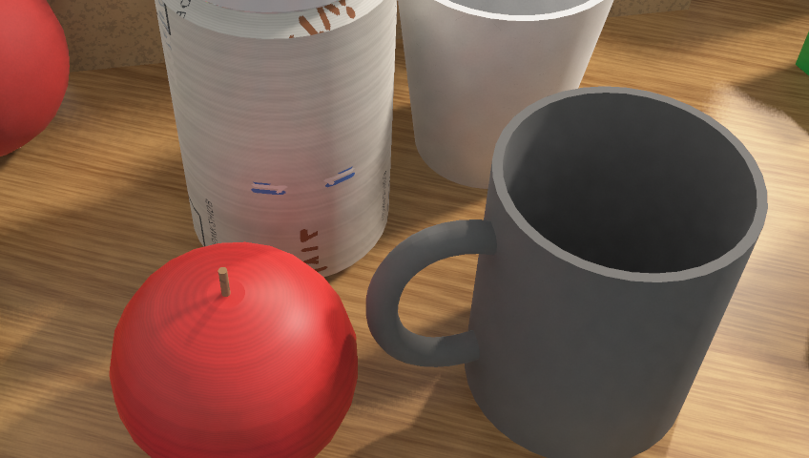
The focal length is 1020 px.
Prompt: What's the z-distance of the mug @ (570, 316) from the camera? Round it. Don't use digits.
Response: Twenty-eight centimetres

Prompt: quick q: the surface at (468, 404) under 20 centimetres from the cam? Yes or no?
Response: No

Prompt: Let me know the depth of the surface at (777, 221). Round it. Don't use digits.
Response: Forty-one centimetres

Prompt: Which lies at a shorter distance from the camera: the surface at (798, 0) or the surface at (587, 177)?
Response: The surface at (587, 177)

Prompt: What's the length of the vector from the mug @ (570, 316) to the surface at (117, 433)? Round it. Don't use digits.
Response: Sixteen centimetres

Prompt: Can you tell if the surface at (471, 134) is more than 65 centimetres away from the camera? Yes or no?
Response: No

Prompt: Let me know whether the surface at (117, 433) is farther from the camera than 60 centimetres. Yes or no?
Response: No

Prompt: How far from the surface at (468, 404) is the surface at (777, 221)? Round it. Don't use digits.
Response: Sixteen centimetres

